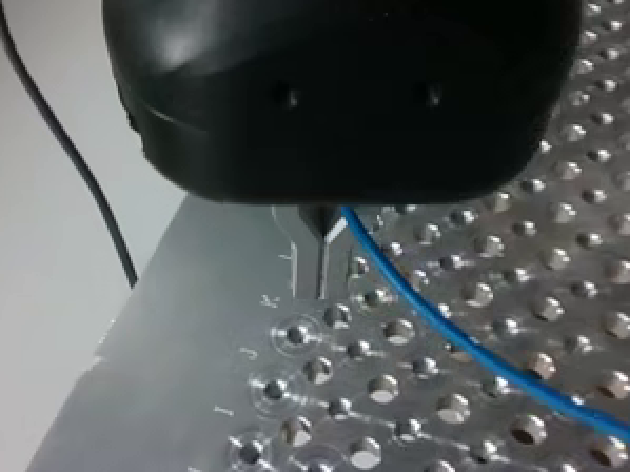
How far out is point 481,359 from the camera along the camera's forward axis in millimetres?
189

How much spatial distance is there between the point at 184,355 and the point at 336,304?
0.169 ft

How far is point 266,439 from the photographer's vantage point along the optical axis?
0.182m

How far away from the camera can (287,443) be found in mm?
182

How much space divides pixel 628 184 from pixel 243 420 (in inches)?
6.11

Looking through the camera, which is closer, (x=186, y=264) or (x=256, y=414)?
(x=256, y=414)

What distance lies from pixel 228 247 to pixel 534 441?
0.378 ft

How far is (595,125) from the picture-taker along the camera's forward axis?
0.249m

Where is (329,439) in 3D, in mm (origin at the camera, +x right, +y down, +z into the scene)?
(4, 58, 181)

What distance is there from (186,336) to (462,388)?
0.087 m

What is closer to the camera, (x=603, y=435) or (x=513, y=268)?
(x=603, y=435)

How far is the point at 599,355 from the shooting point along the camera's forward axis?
0.191 meters

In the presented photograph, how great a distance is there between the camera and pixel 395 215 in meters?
0.230

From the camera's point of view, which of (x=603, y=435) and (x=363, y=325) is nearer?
(x=603, y=435)

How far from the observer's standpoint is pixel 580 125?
249 millimetres

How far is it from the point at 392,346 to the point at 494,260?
46mm

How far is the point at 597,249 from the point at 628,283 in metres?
0.015

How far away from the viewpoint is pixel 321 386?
191mm

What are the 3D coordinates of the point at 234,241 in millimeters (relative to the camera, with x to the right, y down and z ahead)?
(-29, 2, 229)

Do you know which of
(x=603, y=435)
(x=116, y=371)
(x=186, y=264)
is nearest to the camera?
(x=603, y=435)

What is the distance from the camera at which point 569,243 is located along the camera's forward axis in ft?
0.711

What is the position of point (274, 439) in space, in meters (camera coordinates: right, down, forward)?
(-0.011, 0.058, 0.182)

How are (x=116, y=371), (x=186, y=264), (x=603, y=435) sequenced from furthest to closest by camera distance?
(x=186, y=264), (x=116, y=371), (x=603, y=435)
